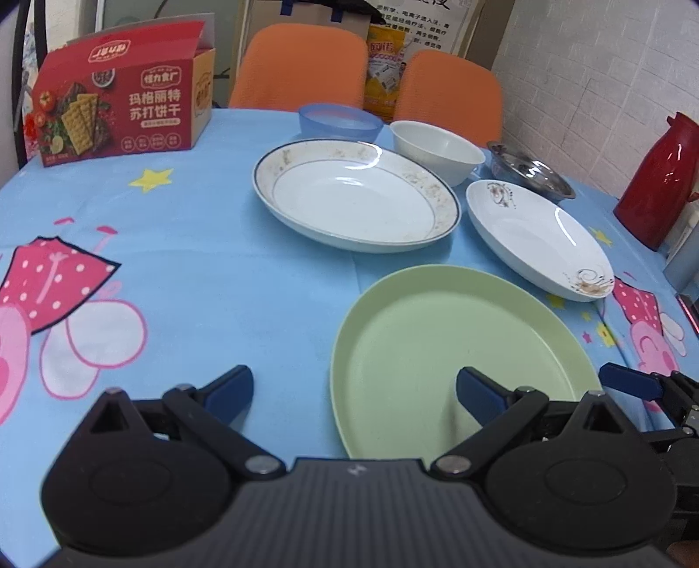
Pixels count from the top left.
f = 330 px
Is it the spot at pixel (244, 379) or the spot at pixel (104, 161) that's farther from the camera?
the spot at pixel (104, 161)
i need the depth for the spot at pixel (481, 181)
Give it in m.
0.325 m
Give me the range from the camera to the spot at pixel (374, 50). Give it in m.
1.000 m
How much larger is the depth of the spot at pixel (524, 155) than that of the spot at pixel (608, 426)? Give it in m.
0.347 m
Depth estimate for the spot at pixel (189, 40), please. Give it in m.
0.230 m
